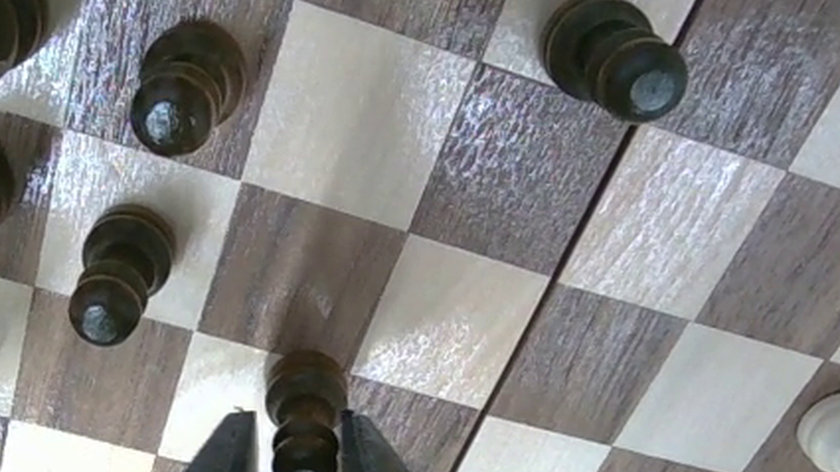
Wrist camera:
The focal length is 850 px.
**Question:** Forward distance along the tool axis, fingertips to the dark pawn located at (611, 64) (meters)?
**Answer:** About 0.015m

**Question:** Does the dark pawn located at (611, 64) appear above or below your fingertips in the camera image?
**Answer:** Above

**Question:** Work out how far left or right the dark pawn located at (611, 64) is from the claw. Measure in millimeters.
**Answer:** Right 41mm

